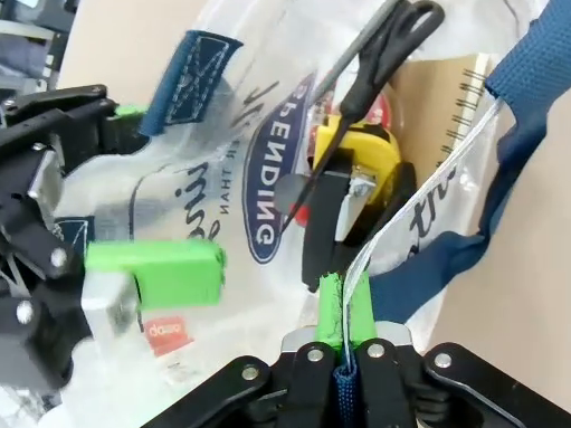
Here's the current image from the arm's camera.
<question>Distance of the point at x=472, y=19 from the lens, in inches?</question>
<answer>11.8 in from the camera.</answer>
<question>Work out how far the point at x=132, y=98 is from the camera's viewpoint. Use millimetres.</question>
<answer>Looks like 435 mm.</answer>
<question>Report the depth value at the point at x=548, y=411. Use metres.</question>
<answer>0.070 m from the camera.</answer>
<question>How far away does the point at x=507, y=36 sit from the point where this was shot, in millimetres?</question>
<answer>294 mm or so.</answer>
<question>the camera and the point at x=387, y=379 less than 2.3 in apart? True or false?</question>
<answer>False.</answer>
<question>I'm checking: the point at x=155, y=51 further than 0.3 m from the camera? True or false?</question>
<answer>True.</answer>
